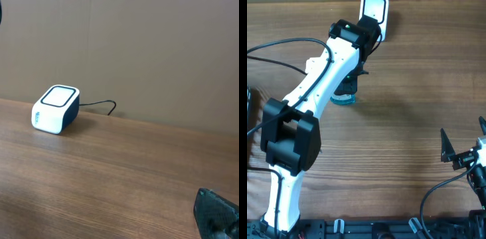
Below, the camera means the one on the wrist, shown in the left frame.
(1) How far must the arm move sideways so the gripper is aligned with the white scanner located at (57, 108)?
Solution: left: 0.084 metres
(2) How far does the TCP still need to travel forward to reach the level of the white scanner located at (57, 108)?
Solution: 0.413 metres
